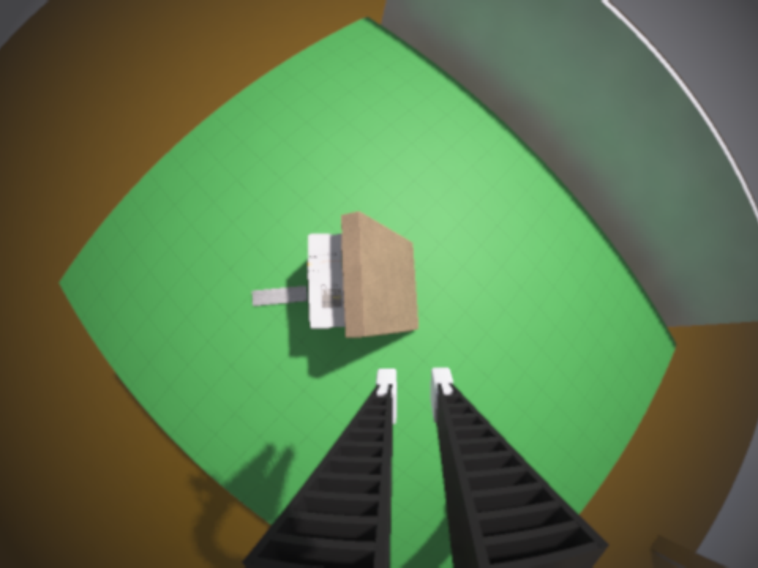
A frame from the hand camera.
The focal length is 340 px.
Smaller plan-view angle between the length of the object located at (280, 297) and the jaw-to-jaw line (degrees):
6
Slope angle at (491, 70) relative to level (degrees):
90
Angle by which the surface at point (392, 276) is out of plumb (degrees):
33
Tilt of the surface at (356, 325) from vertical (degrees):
58
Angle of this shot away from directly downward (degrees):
11
